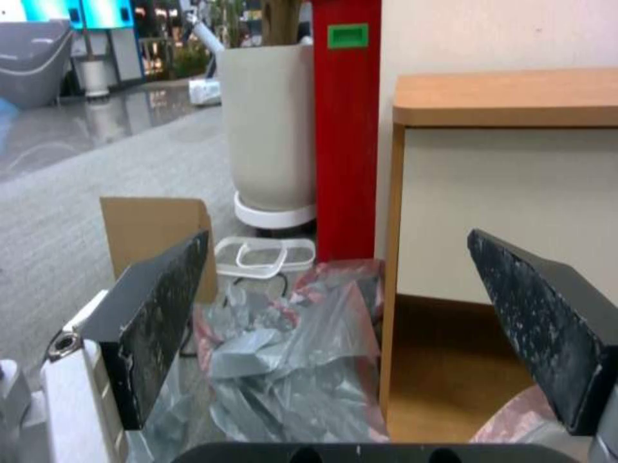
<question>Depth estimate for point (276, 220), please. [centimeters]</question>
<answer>100.6 cm.</answer>
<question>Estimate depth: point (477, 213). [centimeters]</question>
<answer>31.9 cm.</answer>
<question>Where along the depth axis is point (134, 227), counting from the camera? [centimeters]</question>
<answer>82.6 cm.</answer>
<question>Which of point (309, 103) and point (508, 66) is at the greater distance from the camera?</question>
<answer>Point (309, 103).</answer>
